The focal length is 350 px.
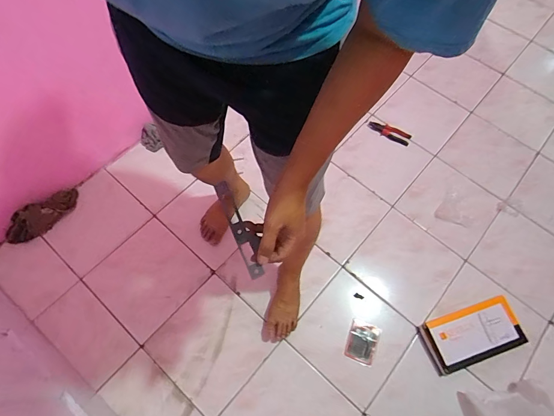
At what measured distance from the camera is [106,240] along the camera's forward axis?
116.2cm

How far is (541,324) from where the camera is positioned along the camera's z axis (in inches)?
42.87

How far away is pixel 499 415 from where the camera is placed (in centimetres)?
91.0

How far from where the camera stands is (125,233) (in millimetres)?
1175

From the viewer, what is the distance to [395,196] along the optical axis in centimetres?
127.3

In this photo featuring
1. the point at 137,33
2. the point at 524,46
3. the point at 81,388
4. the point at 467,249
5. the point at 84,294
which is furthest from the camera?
the point at 524,46

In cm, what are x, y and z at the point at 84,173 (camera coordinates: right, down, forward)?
(-67.1, -12.0, 120.7)

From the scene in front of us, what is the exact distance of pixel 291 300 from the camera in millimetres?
1030

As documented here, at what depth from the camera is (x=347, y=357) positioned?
101.4 centimetres

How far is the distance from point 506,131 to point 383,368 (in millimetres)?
1118

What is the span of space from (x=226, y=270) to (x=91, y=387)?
484 millimetres

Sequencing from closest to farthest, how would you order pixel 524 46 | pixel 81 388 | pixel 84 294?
pixel 81 388 → pixel 84 294 → pixel 524 46

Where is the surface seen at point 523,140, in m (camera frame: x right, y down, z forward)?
(1.013, -0.275, 1.422)

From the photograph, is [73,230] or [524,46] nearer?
[73,230]

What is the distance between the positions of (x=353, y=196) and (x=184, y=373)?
0.80m

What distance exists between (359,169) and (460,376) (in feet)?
2.42

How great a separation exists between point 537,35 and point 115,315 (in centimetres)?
223.2

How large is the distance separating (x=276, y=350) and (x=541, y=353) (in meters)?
0.77

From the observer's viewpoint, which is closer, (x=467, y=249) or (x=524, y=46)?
(x=467, y=249)

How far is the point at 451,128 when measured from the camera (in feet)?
4.67

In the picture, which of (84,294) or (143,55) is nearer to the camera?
(143,55)

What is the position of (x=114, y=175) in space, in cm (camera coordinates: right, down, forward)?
(-59.1, -11.7, 125.8)

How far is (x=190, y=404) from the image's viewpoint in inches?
37.39
